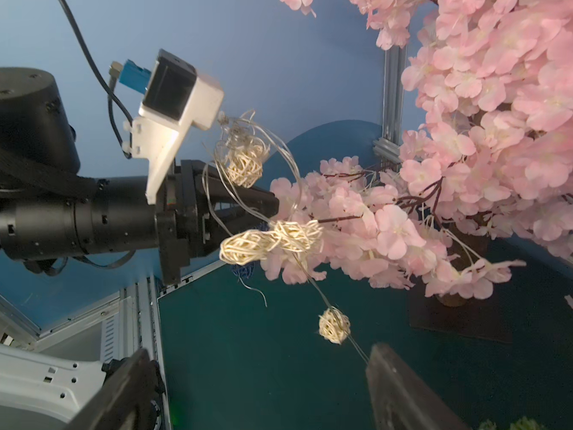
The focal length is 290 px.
Operator: In the approach direction, what's the distance between the fingertips and the pink blossom tree at (533, 72)? Roughly is fine.
Robot: The pink blossom tree at (533, 72): 20 cm.
Operator: From the wrist cam's point of view, where is the pink blossom tree at (533, 72) relative to the gripper's aim, horizontally and vertically? Roughly is fine.
Robot: Move 23 cm right and 7 cm up to align with the pink blossom tree at (533, 72).
